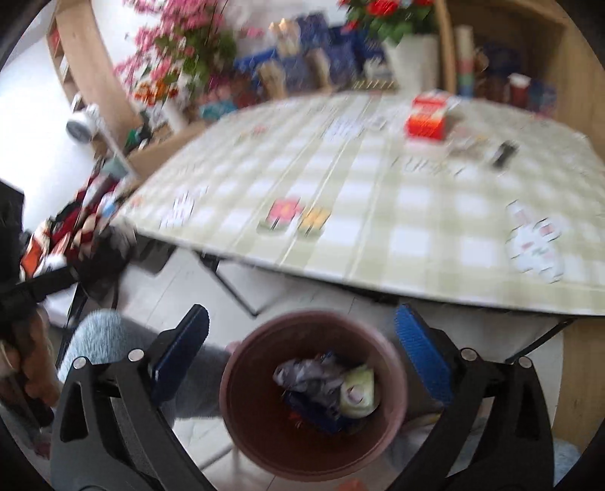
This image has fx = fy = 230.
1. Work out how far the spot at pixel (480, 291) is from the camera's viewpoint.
5.6 inches
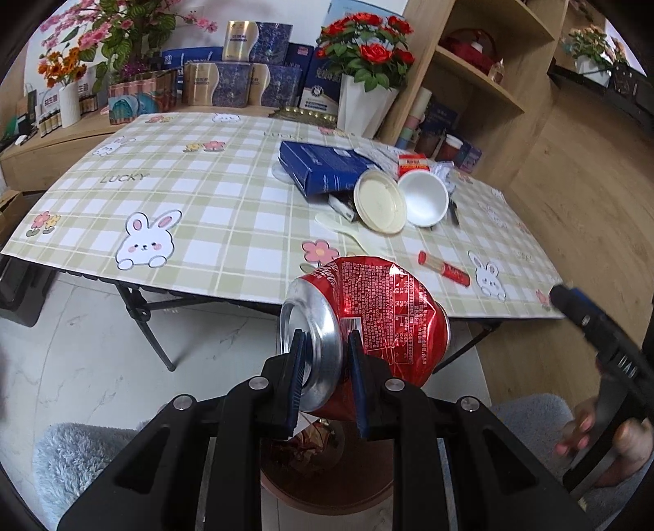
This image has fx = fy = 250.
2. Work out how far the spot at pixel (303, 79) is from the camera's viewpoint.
27.6 inches
